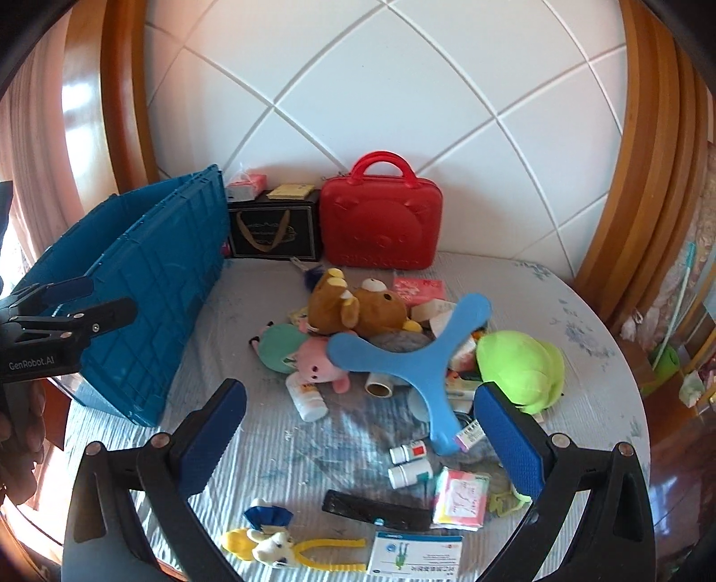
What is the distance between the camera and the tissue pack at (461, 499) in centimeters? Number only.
28
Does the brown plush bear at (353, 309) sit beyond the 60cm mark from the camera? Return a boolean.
false
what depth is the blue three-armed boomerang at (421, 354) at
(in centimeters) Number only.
39
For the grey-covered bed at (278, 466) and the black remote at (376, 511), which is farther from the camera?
grey-covered bed
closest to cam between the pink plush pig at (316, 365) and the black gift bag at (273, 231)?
pink plush pig
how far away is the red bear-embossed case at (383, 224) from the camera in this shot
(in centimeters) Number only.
61
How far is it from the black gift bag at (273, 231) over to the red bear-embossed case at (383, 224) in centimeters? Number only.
30
